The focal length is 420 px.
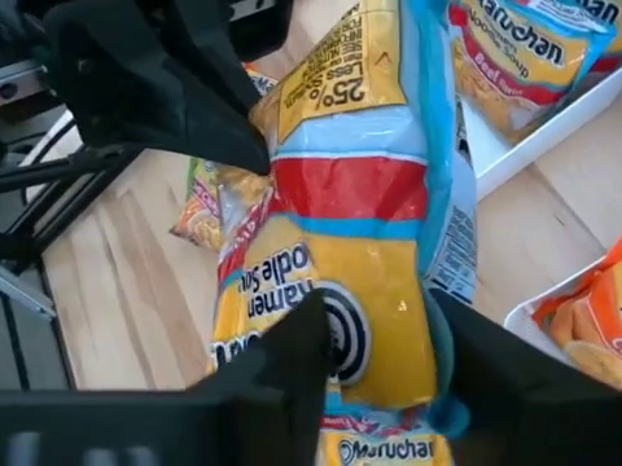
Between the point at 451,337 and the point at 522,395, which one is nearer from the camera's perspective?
the point at 522,395

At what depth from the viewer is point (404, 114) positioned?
10.5cm

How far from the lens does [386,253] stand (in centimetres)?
9.9

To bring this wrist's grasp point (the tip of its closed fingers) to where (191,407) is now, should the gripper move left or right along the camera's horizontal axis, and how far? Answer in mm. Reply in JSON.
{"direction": "left", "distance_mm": 27}

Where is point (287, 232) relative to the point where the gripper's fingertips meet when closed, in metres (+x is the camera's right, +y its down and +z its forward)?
(-0.024, -0.019, 0.021)

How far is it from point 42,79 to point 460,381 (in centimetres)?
17.0

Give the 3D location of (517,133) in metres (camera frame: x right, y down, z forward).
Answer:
(0.164, -0.079, 0.322)

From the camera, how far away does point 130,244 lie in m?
0.58

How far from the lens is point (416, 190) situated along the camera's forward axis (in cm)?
10.3

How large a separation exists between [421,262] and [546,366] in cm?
4.1

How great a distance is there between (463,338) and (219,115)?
0.12 m

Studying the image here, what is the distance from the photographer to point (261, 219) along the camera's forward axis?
147 mm

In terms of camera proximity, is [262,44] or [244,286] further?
[262,44]

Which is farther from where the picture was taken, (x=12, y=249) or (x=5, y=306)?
(x=5, y=306)

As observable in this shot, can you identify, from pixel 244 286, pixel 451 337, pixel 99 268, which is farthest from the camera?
pixel 99 268

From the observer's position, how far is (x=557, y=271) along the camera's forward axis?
32.4 cm

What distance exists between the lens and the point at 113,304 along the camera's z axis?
1.900ft

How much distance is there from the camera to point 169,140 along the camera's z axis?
0.564ft

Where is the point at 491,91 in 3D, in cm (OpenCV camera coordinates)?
(14.3, -11.2, 32.1)

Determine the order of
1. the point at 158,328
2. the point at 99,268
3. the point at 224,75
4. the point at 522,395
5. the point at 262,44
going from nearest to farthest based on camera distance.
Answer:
the point at 522,395, the point at 224,75, the point at 262,44, the point at 158,328, the point at 99,268

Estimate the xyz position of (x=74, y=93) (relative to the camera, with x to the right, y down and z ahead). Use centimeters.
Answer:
(-8.7, -5.1, 15.7)

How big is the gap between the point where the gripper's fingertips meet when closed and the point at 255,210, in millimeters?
64

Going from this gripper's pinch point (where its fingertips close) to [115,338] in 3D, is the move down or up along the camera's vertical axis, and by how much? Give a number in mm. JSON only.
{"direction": "down", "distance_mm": 122}

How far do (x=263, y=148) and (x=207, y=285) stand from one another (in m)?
0.37

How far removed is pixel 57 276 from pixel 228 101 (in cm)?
61.5

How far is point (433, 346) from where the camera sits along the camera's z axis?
0.09 m
